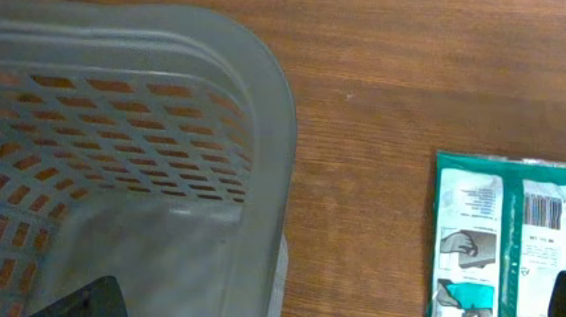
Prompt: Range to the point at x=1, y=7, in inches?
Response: 8.8 in

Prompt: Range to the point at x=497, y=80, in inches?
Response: 18.3 in

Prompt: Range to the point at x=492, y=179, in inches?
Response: 16.1 in

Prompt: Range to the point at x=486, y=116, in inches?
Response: 17.9 in

